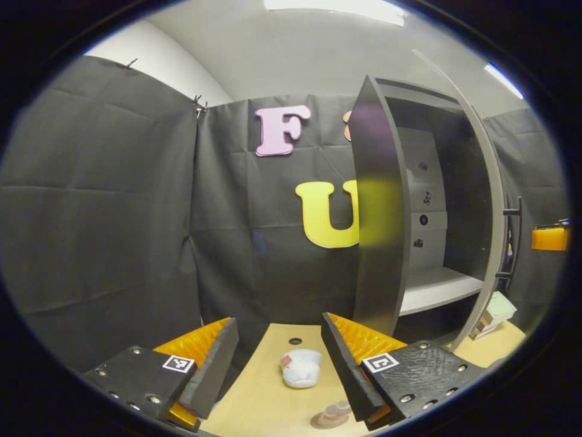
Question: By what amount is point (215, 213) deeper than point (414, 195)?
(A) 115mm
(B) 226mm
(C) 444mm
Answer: B

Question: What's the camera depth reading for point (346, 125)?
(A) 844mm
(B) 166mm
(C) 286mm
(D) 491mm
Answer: A

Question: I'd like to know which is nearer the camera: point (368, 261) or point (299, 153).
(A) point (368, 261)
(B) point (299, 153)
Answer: A

